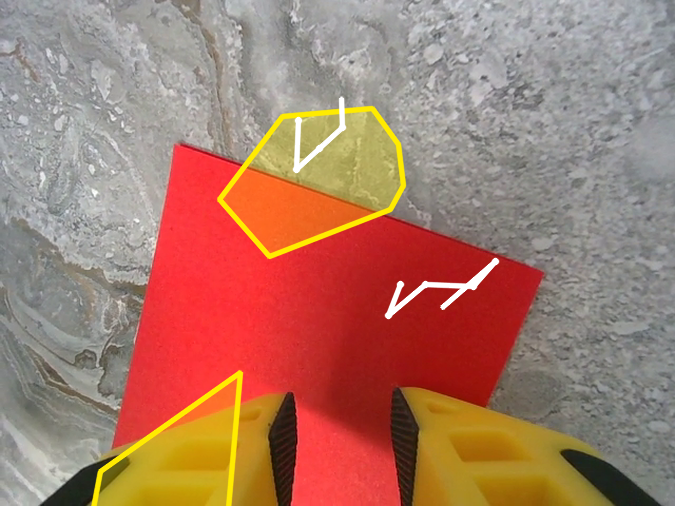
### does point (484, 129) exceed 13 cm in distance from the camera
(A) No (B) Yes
(A)

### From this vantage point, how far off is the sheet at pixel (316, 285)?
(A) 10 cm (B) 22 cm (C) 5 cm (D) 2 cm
(A)

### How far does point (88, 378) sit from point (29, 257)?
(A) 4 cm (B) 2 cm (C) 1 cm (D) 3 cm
(A)

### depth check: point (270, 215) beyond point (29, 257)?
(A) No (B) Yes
(A)

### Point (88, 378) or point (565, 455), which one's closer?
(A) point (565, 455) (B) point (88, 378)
(A)

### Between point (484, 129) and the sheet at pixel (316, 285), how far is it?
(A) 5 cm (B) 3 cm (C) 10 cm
(A)

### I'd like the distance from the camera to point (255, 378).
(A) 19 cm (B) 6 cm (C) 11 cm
(C)

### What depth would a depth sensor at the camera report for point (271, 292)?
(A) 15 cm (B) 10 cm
(B)

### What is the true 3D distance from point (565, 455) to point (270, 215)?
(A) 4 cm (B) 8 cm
(B)

